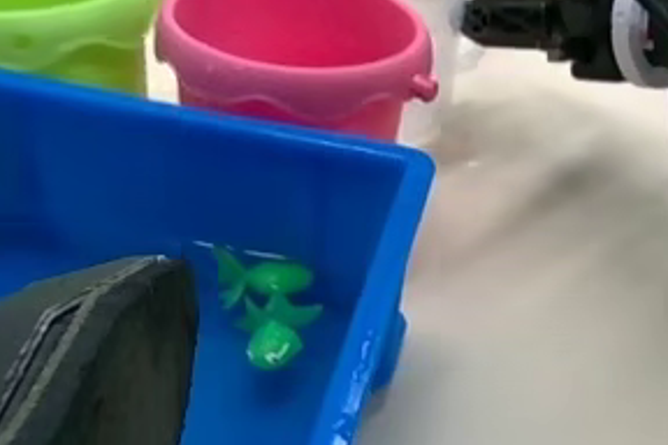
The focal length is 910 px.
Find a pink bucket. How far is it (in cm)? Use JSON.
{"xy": [318, 49], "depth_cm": 42.7}
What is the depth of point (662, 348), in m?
0.394
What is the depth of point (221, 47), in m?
0.407
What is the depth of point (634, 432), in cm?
35.3
